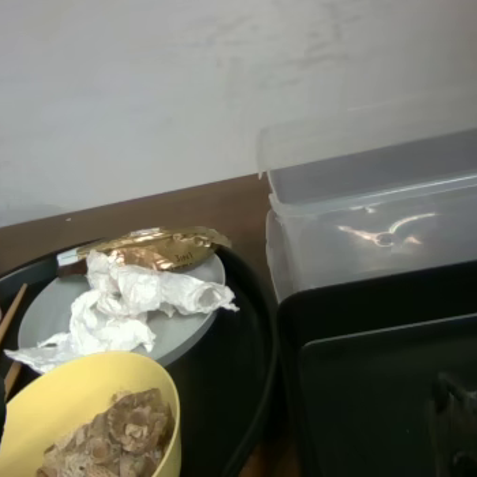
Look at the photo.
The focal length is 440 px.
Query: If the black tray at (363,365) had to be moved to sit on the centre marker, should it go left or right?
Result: left
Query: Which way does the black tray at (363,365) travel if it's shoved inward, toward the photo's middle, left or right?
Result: left
